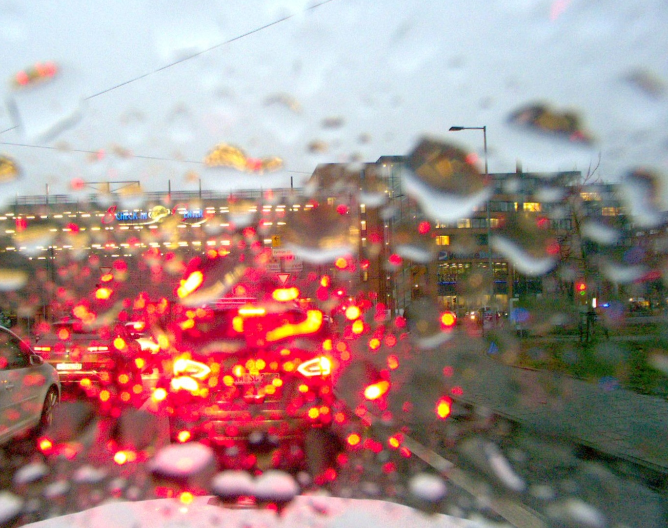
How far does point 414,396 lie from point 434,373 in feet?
8.94

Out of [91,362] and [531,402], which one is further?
[91,362]

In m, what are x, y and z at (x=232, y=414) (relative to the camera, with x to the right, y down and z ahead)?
(-1.05, 1.49, 4.57)

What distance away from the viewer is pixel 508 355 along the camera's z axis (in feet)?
48.8

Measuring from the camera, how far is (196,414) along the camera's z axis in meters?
4.43

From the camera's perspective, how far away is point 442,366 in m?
12.5

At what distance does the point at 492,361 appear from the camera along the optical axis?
43.6 ft

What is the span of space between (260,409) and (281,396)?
9.9 inches

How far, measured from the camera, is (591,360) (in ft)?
44.4

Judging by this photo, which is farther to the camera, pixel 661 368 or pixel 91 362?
pixel 661 368

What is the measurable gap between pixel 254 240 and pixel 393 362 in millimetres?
15364

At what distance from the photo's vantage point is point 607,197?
57.0 feet

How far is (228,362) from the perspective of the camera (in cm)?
464

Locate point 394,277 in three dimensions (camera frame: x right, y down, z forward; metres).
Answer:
(5.05, 1.36, 46.86)

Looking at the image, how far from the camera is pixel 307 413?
15.7 feet

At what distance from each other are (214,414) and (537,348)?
45.9ft

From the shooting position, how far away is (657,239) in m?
37.5

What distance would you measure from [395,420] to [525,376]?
4239 mm

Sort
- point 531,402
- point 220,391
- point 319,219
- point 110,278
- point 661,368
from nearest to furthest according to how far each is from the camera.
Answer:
point 220,391 < point 531,402 < point 661,368 < point 110,278 < point 319,219

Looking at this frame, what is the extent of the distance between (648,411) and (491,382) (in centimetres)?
316

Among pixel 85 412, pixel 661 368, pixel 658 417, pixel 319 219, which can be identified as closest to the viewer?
pixel 658 417

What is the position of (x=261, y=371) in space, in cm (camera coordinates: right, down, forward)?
(-78, 108, 472)

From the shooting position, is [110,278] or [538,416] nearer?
[538,416]
